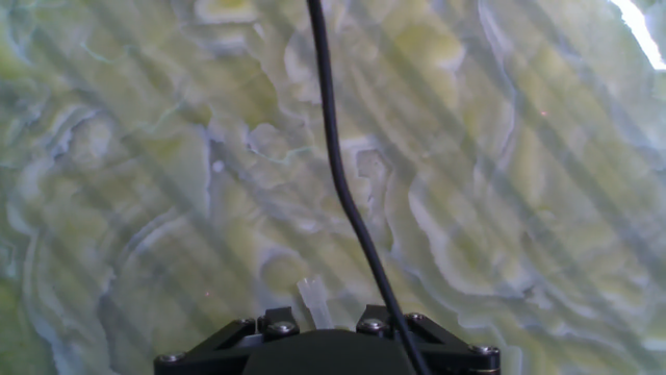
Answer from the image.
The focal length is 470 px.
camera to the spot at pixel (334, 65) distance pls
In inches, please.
about 11 in
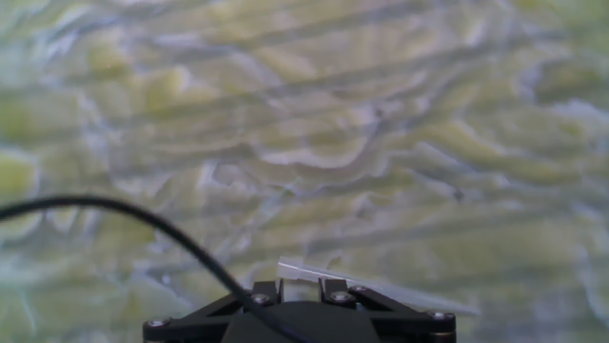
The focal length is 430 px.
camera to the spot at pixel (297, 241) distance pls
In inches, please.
about 13 in
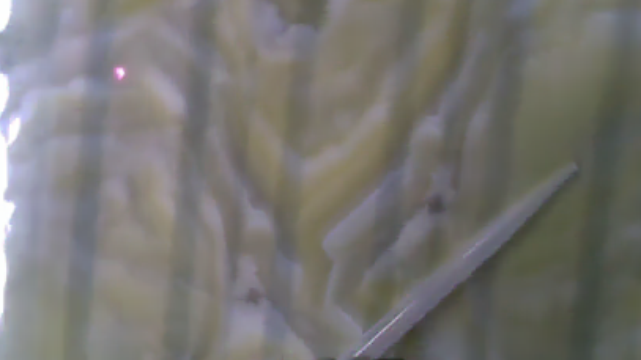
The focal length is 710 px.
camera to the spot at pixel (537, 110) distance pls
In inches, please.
about 11 in
